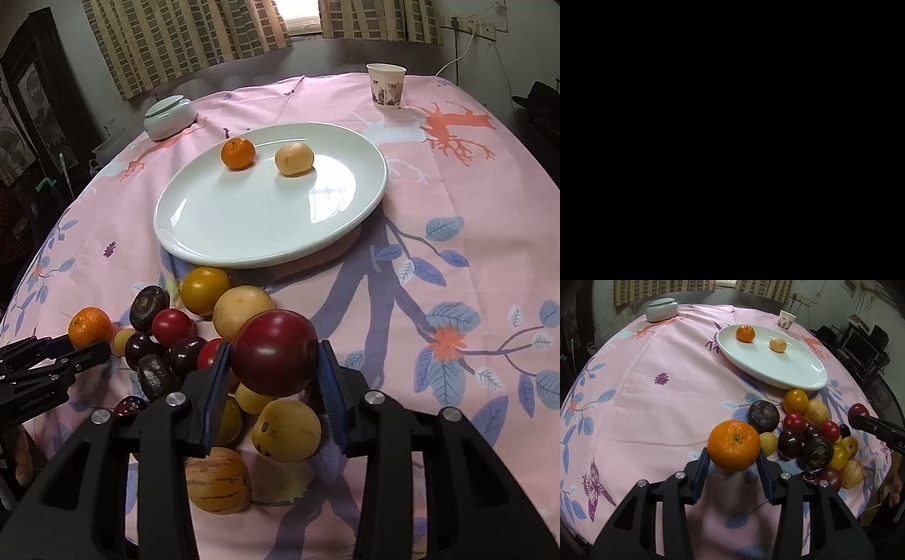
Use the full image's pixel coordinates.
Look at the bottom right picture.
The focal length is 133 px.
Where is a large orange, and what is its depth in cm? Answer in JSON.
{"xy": [733, 445], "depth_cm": 9.6}
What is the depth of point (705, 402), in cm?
17.3
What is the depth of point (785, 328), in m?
0.432
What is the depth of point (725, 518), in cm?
9.7
